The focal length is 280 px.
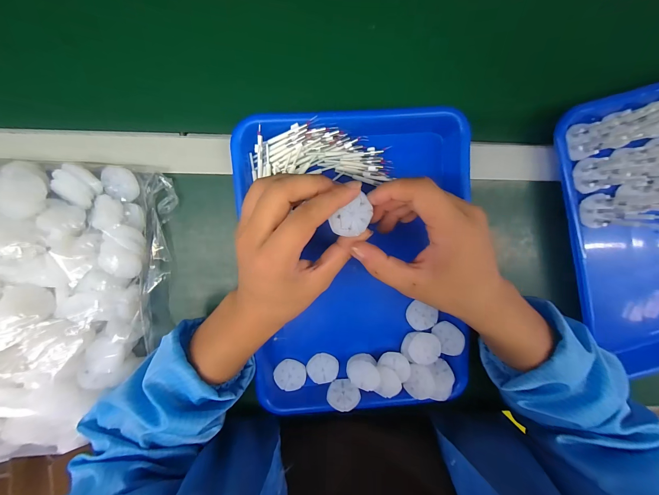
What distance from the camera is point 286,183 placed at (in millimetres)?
203

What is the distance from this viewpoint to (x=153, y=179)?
295 mm

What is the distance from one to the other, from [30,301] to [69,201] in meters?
0.107

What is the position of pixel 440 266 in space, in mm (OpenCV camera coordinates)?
(86, 15, 215)

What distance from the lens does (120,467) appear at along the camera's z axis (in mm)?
234

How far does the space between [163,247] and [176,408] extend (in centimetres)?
16.5

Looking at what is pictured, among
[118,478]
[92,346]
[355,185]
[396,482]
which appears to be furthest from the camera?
[92,346]

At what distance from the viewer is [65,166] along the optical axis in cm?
27.9

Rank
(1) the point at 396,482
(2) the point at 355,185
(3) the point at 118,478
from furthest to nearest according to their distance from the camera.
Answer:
(1) the point at 396,482 → (3) the point at 118,478 → (2) the point at 355,185

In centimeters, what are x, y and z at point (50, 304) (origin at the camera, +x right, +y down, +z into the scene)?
(-28.6, 5.8, 28.3)

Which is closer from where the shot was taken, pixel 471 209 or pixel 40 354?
pixel 471 209

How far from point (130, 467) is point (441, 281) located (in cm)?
30.3

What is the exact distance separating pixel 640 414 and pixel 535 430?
0.309ft

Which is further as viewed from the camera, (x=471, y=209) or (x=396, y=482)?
(x=396, y=482)

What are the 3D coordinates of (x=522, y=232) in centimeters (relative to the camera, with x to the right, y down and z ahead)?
(23.7, -1.8, 34.1)

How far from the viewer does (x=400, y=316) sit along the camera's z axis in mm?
339

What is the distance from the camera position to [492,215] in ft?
1.112

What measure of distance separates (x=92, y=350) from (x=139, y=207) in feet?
0.519

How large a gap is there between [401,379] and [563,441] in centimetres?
15.2

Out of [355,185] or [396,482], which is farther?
[396,482]

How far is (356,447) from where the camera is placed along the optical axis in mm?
300

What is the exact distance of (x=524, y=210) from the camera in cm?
33.8

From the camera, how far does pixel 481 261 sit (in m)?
0.218
